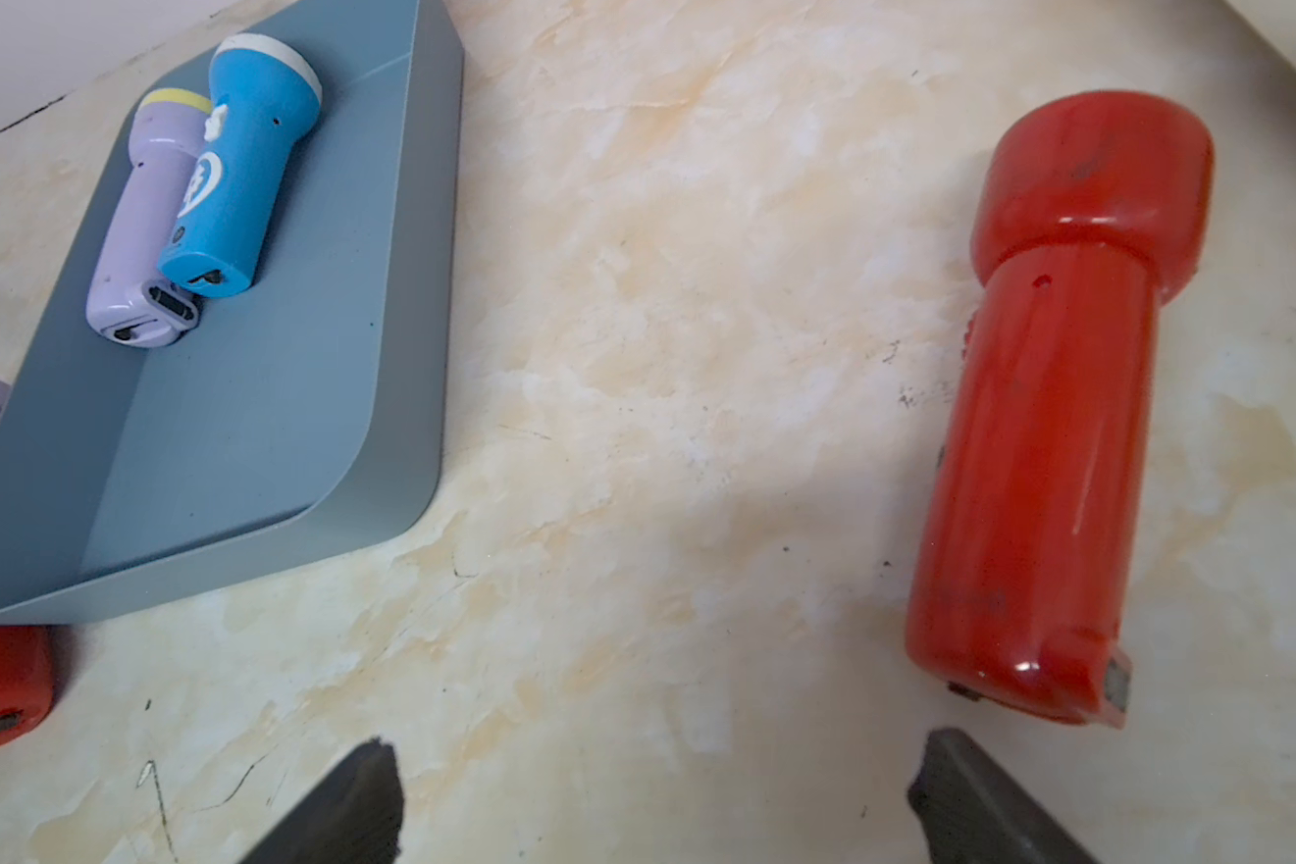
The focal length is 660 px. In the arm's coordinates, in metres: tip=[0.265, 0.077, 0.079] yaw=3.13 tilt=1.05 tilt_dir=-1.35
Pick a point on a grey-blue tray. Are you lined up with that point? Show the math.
Grey-blue tray: pixel (196, 465)
Going straight down, the gripper lands at: (781, 801)
Gap right in the picture ≈ -0.231 m
Gap up in the picture ≈ 0.113 m
Picture right, in the arm's axes = (cos(yaw), sin(yaw)) = (cos(3.13), sin(3.13)) = (-1.000, 0.012)
Picture up, in the arm's axes = (-sin(yaw), cos(yaw)) = (-0.012, -1.000)
Move = gap right × picture right + gap up × picture up = -0.231 × (-1.000, 0.012) + 0.113 × (-0.012, -1.000) = (0.230, -0.116) m
Target = tip + move = (0.265, 0.077) + (0.230, -0.116) = (0.495, -0.039) m
Distance to move = √(0.230² + (-0.116)²) = 0.258 m
Lined up (within 0.02 m)? 0.258 ≥ 0.02, so no
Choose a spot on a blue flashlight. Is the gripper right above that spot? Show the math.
Blue flashlight: pixel (268, 97)
Going straight down, the gripper lands at: (781, 801)
Gap right in the picture ≈ -0.211 m
Gap up in the picture ≈ 0.271 m
Picture right, in the arm's axes = (cos(yaw), sin(yaw)) = (cos(3.13), sin(3.13)) = (-1.000, 0.012)
Picture up, in the arm's axes = (-sin(yaw), cos(yaw)) = (-0.012, -1.000)
Move = gap right × picture right + gap up × picture up = -0.211 × (-1.000, 0.012) + 0.271 × (-0.012, -1.000) = (0.208, -0.274) m
Target = tip + move = (0.265, 0.077) + (0.208, -0.274) = (0.473, -0.197) m
Distance to move = √(0.208² + (-0.274)²) = 0.344 m
Lined up (within 0.02 m)? 0.344 ≥ 0.02, so no
